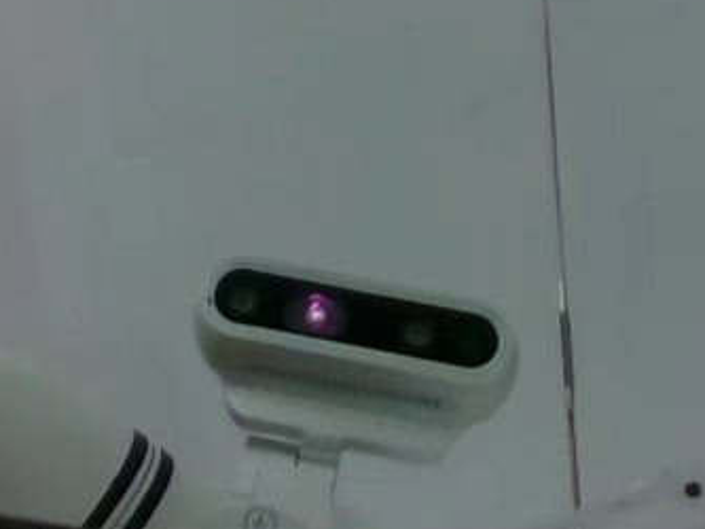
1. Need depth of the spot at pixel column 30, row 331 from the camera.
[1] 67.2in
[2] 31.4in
[2]
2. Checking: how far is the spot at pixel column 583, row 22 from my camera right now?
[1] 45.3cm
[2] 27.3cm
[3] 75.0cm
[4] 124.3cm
[3]
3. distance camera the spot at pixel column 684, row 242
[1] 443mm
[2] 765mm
[2]
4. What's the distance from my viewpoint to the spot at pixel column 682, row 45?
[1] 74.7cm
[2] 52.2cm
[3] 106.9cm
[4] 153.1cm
[1]
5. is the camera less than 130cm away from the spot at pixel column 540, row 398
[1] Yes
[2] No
[1]
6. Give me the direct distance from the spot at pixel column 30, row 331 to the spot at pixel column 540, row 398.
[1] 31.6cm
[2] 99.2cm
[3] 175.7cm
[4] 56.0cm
[1]
